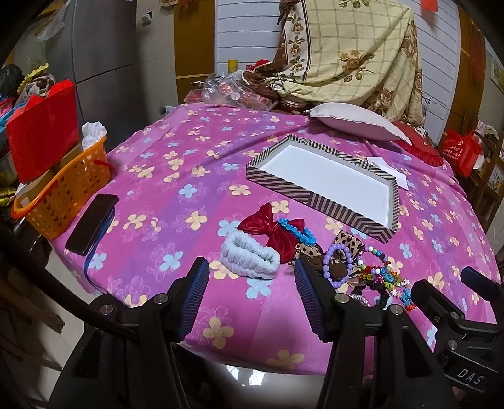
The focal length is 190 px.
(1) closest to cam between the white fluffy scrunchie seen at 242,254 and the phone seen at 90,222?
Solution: The white fluffy scrunchie.
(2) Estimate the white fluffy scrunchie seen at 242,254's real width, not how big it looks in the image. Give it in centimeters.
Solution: 5.1 centimeters.
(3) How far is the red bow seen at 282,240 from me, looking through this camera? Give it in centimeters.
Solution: 29.1 centimeters.
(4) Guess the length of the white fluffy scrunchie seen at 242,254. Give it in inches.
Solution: 3.1 inches.
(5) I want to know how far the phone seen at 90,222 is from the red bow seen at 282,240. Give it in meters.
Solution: 0.385 meters.
